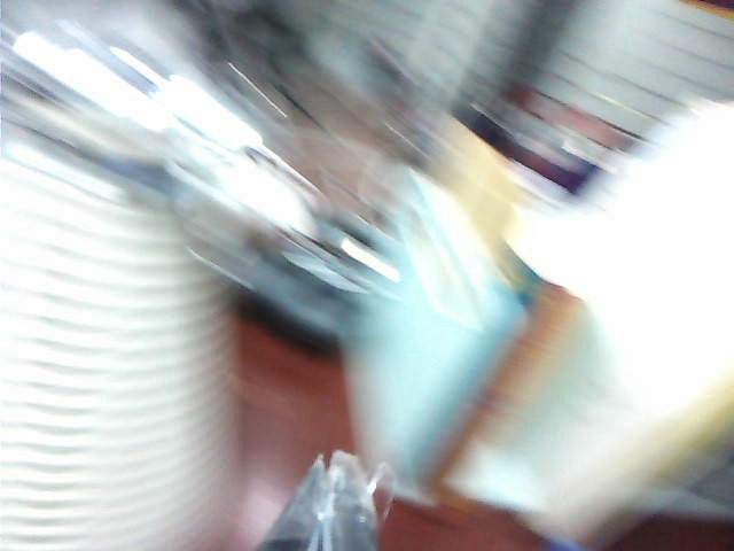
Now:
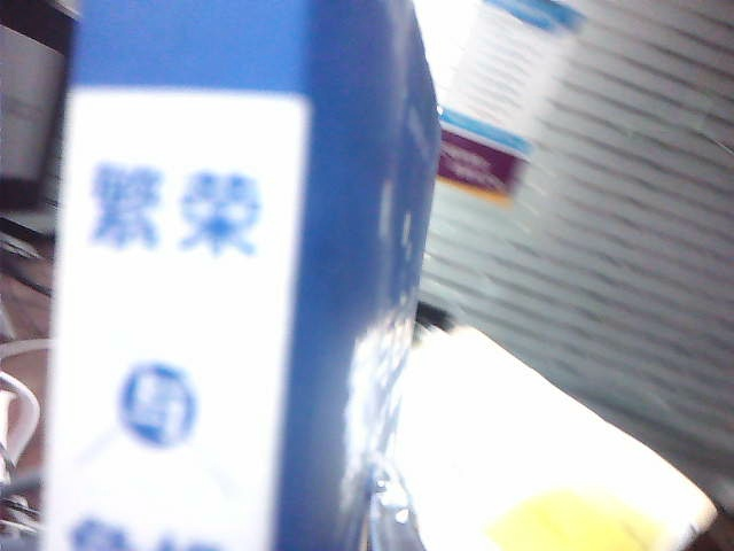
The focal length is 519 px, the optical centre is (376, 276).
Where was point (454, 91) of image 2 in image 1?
out of view
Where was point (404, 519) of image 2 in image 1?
moved
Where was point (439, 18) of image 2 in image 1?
out of view
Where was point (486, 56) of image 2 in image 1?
out of view
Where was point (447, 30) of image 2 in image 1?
out of view
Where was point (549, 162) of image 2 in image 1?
out of view
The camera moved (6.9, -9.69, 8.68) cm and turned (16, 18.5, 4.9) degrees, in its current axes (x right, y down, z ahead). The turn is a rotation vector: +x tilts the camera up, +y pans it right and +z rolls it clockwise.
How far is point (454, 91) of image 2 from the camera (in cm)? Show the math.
Match in image 1: out of view, so can't triangulate
Depth by eye ≈ 179.4 cm
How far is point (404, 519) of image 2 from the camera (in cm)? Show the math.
Match in image 1: it moved, so can't triangulate
Depth by eye ≈ 8.1 cm
